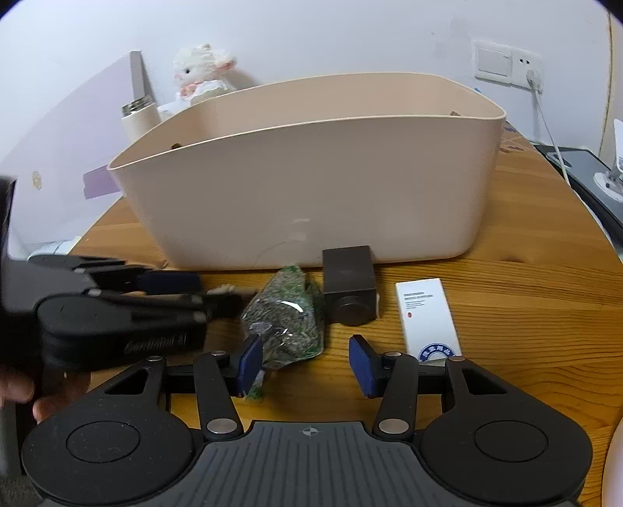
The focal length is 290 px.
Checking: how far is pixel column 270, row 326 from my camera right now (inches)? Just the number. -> 5.7
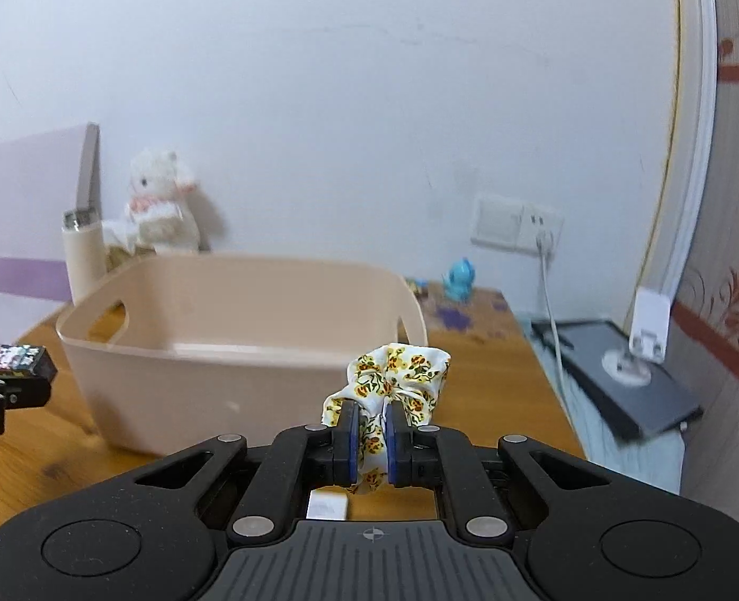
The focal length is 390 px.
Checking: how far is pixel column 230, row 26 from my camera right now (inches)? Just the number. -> 22.0
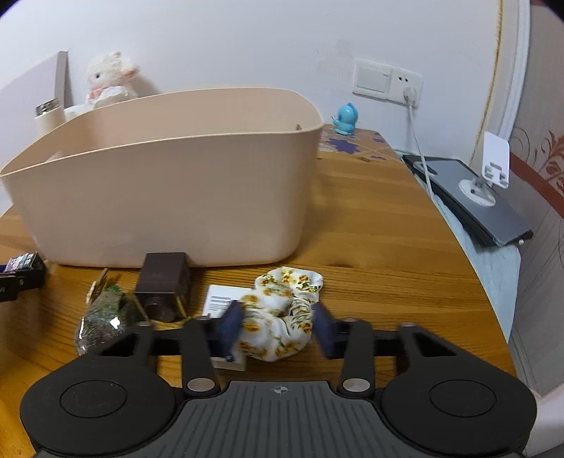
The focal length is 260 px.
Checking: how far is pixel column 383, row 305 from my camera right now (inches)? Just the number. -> 7.7
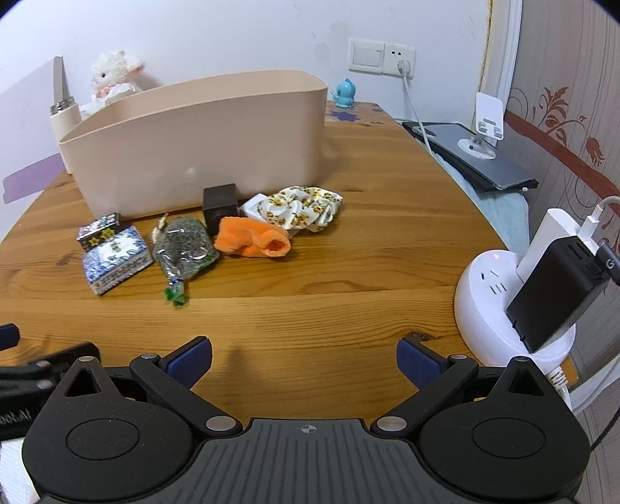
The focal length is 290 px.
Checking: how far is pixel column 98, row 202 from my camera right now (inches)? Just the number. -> 9.7
